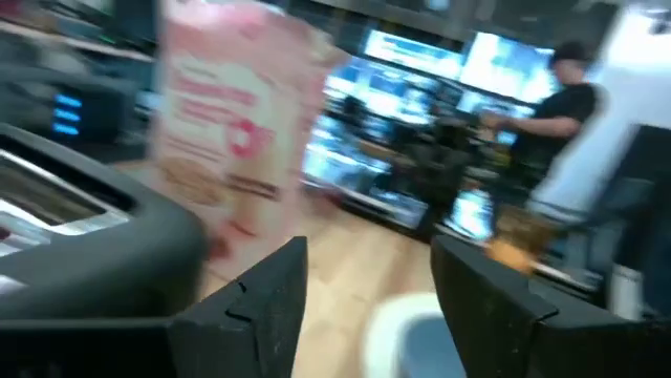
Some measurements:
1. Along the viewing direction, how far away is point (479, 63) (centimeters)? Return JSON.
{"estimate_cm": 377.4}
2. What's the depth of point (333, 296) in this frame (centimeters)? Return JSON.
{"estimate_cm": 46.8}
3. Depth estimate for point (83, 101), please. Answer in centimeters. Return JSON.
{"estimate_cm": 328.5}
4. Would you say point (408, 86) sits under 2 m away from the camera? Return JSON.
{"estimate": false}
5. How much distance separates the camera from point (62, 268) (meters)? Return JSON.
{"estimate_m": 0.141}
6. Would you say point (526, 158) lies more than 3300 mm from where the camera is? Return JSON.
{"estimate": false}
